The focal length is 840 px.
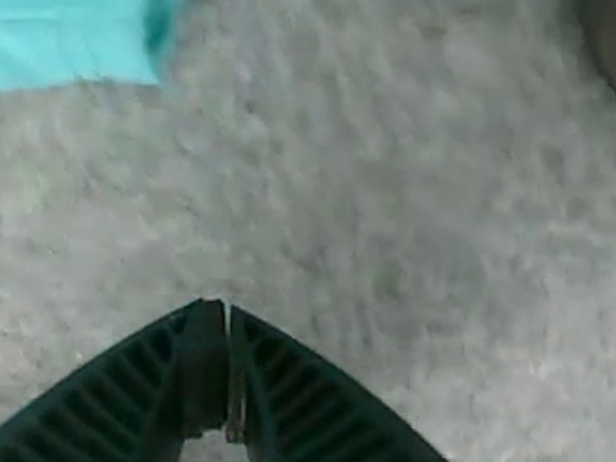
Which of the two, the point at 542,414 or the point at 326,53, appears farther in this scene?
the point at 542,414

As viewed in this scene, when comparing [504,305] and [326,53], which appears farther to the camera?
[504,305]

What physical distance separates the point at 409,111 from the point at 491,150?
0.023m

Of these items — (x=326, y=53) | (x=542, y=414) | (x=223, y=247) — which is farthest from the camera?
(x=542, y=414)

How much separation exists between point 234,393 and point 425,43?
0.351 feet

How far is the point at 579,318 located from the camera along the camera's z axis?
9.20 inches

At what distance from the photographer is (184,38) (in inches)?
7.72

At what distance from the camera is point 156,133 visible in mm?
207

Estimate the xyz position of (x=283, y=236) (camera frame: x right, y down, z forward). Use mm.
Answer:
(-6, 1, 222)

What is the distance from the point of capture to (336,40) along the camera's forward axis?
0.644ft

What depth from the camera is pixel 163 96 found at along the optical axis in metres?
0.203

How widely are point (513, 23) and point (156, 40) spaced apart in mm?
82

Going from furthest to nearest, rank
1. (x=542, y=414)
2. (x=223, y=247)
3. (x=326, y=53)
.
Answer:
1. (x=542, y=414)
2. (x=223, y=247)
3. (x=326, y=53)

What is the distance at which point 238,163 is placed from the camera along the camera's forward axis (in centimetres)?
21.2

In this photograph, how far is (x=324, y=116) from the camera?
20.5cm

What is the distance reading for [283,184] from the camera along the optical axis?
0.703 ft

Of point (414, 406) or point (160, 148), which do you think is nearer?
point (160, 148)

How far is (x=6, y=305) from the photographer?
232 millimetres

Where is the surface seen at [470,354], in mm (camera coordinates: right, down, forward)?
(45, 34, 240)

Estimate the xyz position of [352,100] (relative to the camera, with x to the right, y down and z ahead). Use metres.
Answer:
(0.011, -0.032, 0.203)

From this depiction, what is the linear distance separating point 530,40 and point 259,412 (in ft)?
0.406

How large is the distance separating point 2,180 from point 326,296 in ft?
0.297

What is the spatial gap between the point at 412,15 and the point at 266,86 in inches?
1.50
